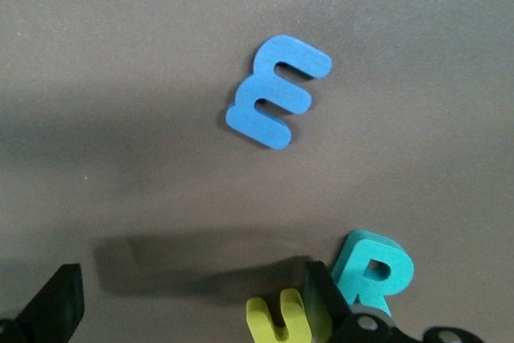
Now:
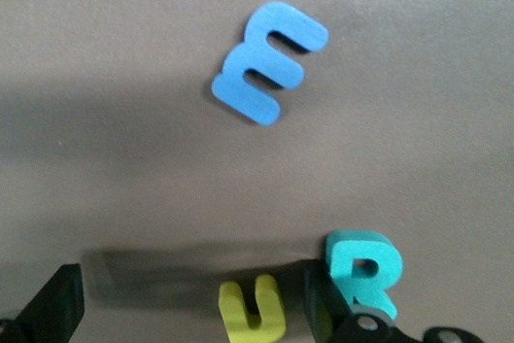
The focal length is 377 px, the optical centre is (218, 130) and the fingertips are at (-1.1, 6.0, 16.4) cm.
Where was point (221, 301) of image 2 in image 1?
[248, 315]
